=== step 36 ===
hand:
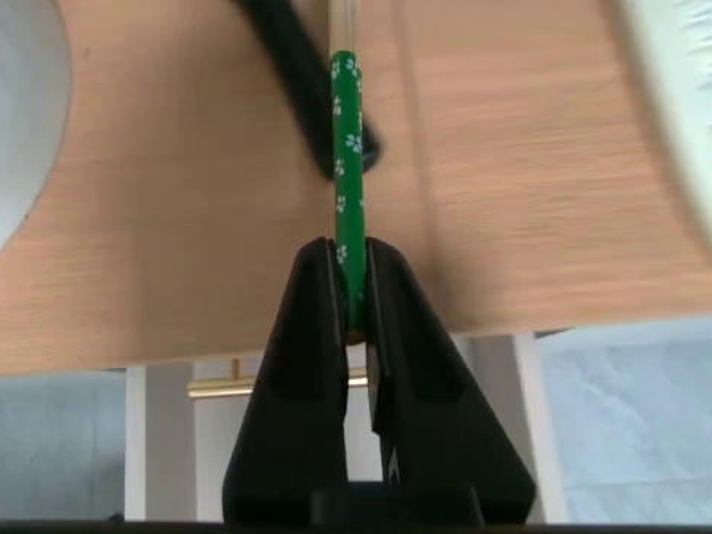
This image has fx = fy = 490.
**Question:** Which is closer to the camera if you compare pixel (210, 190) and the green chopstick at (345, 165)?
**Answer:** the green chopstick at (345, 165)

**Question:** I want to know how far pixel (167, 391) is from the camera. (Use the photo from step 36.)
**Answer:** 43.7 centimetres

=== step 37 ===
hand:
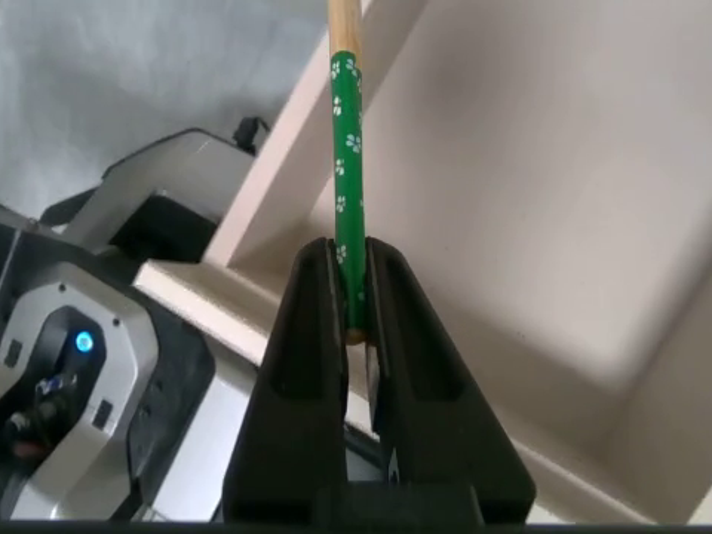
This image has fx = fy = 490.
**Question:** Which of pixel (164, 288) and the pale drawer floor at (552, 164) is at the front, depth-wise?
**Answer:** pixel (164, 288)

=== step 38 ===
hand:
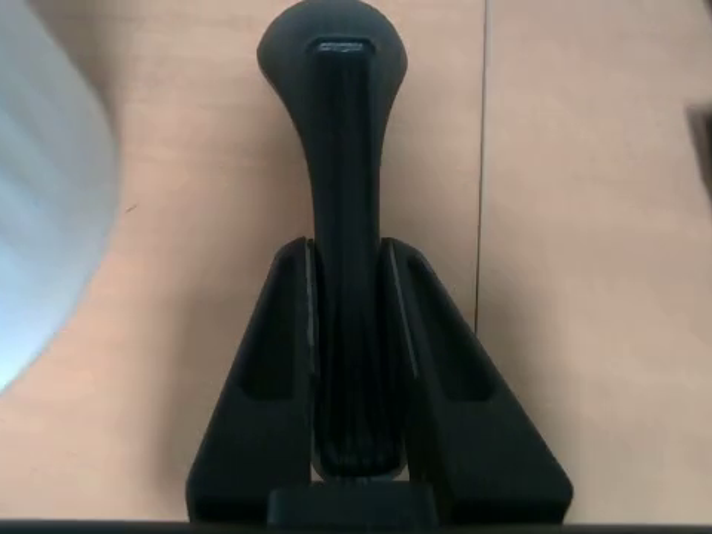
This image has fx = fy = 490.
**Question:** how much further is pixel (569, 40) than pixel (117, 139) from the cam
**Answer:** 3.1 centimetres

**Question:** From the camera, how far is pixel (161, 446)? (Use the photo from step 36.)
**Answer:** 41.2 centimetres

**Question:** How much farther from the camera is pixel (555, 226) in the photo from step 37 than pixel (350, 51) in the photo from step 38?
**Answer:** 31.4 centimetres

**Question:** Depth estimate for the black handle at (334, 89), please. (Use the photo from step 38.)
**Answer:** 12.6 centimetres

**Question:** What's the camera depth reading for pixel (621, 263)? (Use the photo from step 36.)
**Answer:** 17.2 centimetres

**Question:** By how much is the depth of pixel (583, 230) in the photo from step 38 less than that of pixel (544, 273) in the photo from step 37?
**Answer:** 27.1 centimetres

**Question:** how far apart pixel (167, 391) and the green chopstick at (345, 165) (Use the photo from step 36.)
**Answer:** 38.2 centimetres

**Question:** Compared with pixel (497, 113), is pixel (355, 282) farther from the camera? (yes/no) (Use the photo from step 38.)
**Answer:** no

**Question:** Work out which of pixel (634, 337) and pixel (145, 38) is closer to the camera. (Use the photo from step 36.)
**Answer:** pixel (145, 38)

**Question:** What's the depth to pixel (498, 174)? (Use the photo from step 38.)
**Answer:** 18.7 centimetres

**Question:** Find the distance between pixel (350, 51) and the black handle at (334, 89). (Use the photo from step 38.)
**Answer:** 1.3 centimetres

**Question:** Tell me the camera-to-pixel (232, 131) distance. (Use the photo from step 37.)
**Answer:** 88.9 centimetres

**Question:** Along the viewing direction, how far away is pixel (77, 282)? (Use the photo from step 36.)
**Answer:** 16.6 centimetres

